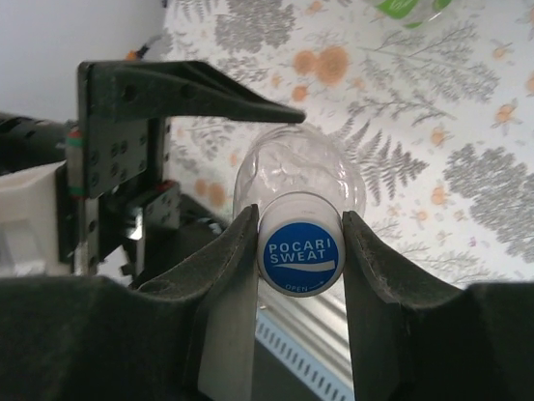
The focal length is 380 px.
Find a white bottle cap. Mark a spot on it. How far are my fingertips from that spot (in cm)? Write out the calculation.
Where the fingertips would meet: pixel (303, 216), depth: about 14.9 cm
White bottle cap: pixel (300, 253), depth: about 12.4 cm
Ahead = object depth - fingertip depth = 12.4 - 14.9 = -2.5 cm
Right of the fingertips: about -0.1 cm
Down from the fingertips: about 0.9 cm
Total distance = sqrt(ahead^2 + right^2 + down^2) = sqrt((-2.5)^2 + (-0.1)^2 + 0.9^2) = 2.7 cm
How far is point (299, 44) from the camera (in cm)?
47.7
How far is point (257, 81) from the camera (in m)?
0.523
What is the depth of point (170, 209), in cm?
25.8
